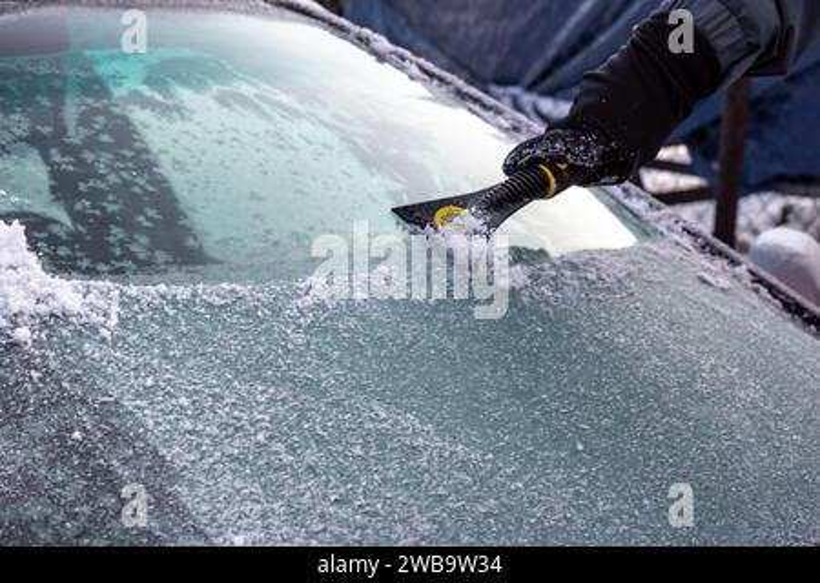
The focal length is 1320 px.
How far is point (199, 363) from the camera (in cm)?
96.2
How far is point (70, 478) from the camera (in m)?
0.885
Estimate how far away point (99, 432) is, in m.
0.909
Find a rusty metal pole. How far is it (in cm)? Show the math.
Position in the image: (731, 161)
Edge pixels: (726, 243), (738, 81)
Size in the image = √((738 - 726)² + (243 - 81)²) = 162 px
Real size ≈ 34.6 cm
Distance from the camera = focal length × real size / size in the image = 1320 × 34.6 / 162 = 281.9 cm
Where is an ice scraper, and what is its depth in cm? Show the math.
Position in the image: (492, 199)
Edge pixels: (405, 221), (571, 177)
Size in the image = √((571 - 405)² + (221 - 177)²) = 172 px
Real size ≈ 14.9 cm
Distance from the camera = focal length × real size / size in the image = 1320 × 14.9 / 172 = 114.3 cm
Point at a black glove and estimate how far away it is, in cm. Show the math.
Position in the image: (627, 108)
Edge pixels: (509, 173), (707, 40)
Size in the image = √((707 - 509)² + (173 - 40)²) = 239 px
Real size ≈ 22.7 cm
Distance from the camera = focal length × real size / size in the image = 1320 × 22.7 / 239 = 125.4 cm
